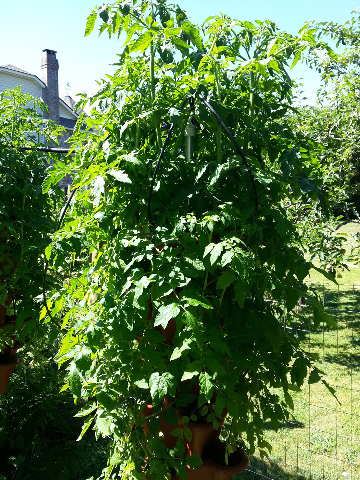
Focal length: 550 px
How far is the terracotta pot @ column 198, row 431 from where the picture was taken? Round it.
Roughly 185 cm
